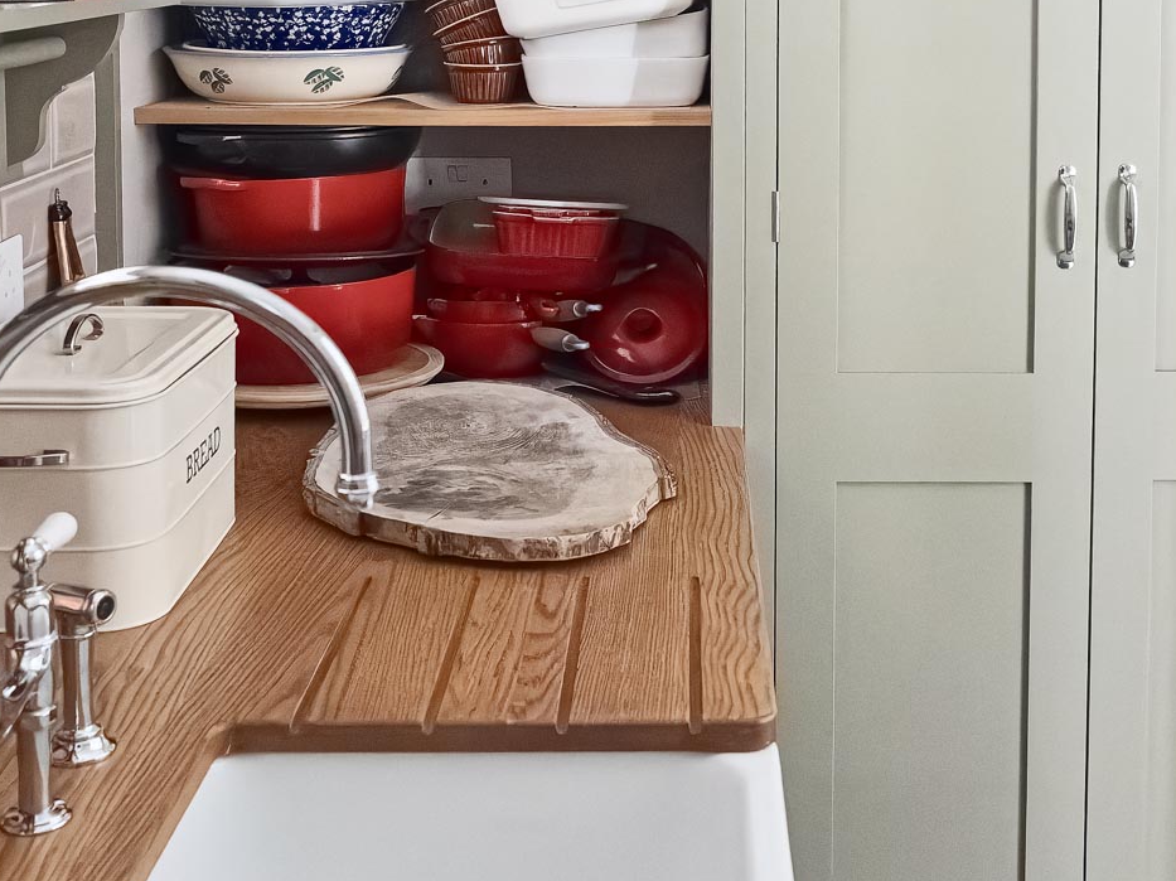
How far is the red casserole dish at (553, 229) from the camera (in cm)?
264.8
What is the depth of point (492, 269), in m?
2.684
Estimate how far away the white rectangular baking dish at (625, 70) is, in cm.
259.6
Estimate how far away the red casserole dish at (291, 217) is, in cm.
258.8
